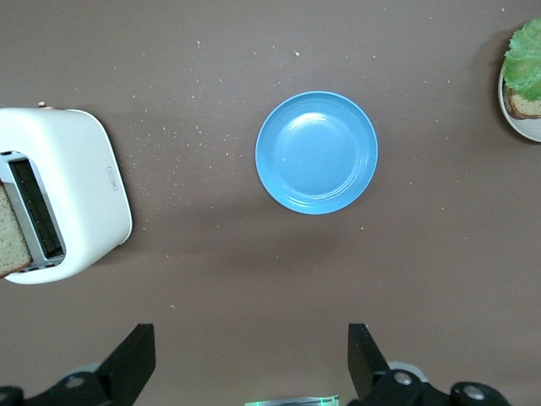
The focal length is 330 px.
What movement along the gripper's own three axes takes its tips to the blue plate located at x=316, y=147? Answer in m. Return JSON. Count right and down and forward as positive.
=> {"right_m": 0.081, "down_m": -0.126, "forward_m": 0.388}
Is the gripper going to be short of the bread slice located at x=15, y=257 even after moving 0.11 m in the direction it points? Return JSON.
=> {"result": true}
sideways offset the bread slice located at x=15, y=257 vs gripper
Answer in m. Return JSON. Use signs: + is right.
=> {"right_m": -0.305}
